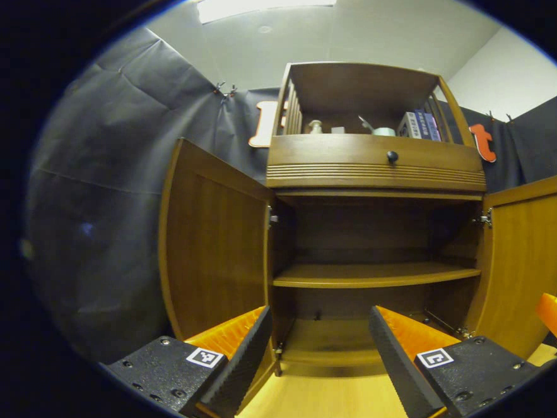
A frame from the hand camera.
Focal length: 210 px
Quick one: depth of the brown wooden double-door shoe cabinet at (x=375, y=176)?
34.6 centimeters
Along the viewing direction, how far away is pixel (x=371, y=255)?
63.5 centimeters
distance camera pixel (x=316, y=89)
62.9 centimeters
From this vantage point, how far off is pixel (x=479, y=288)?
24.2 centimeters
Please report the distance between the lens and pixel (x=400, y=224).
60.6 centimeters
